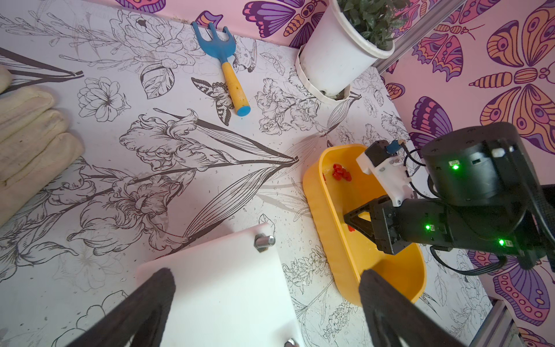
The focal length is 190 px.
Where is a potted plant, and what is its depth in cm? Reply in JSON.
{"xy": [351, 39], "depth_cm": 35.2}
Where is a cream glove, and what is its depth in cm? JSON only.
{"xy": [39, 149], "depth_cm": 20.4}
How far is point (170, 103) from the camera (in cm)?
29.9
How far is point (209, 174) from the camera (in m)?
0.288
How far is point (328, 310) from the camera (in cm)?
29.6
